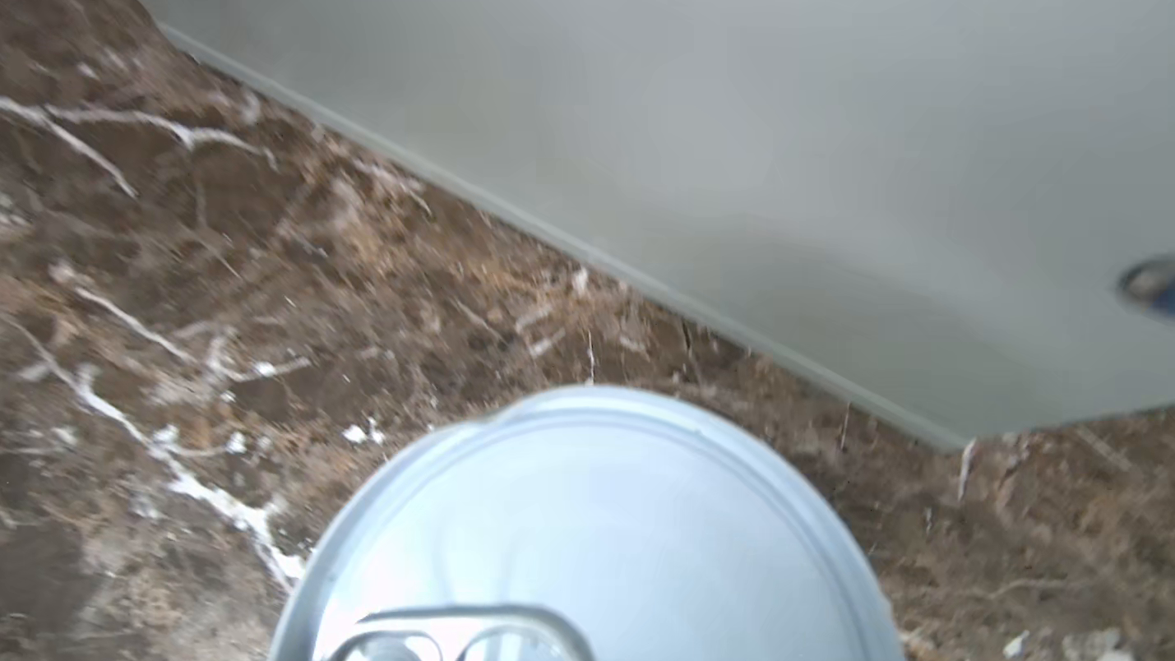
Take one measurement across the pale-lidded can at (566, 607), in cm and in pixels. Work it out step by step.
Actual size ≈ 7.0 cm
Endpoints: (286, 607), (889, 607)
Size in the image = 889 - 286 = 603 px
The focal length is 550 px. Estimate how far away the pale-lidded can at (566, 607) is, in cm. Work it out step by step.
Depth = focal length × actual size / size in the image = 550 × 7.0 / 603 = 6.4 cm
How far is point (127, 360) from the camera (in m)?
0.308
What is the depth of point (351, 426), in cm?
30.0
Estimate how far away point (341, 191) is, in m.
0.339
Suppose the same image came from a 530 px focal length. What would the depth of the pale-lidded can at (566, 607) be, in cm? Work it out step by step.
Depth = focal length × actual size / size in the image = 530 × 7.0 / 603 = 6.2 cm
